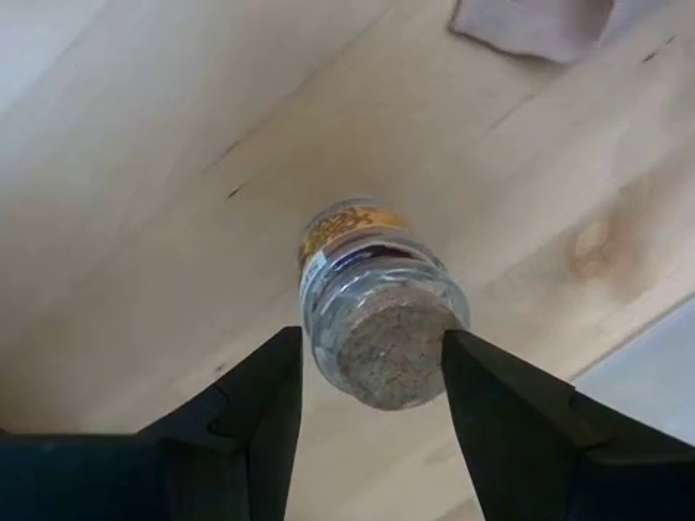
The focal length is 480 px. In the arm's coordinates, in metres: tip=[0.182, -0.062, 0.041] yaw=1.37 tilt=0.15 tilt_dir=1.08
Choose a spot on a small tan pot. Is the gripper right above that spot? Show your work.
Small tan pot: at (376, 297)
Spot straight below the gripper: (362, 350)
Gap right in the image ≈ 0.002 m
Gap up in the image ≈ 0.014 m
Image right, in the arm's axes = (cos(yaw), sin(yaw)) = (cos(1.37), sin(1.37)) = (0.199, 0.980)
Image up, in the arm's axes = (-sin(yaw), cos(yaw)) = (-0.980, 0.199)
Move = gap right × image right + gap up × image up = 0.002 × (0.199, 0.980) + 0.014 × (-0.980, 0.199) = (-0.013, 0.005) m
Target = tip + move = (0.182, -0.062) + (-0.013, 0.005) = (0.169, -0.057) m
Distance to move = √((-0.013)² + 0.005²) = 0.014 m
Lined up (within 0.02 m)? 0.014 < 0.02, so yes
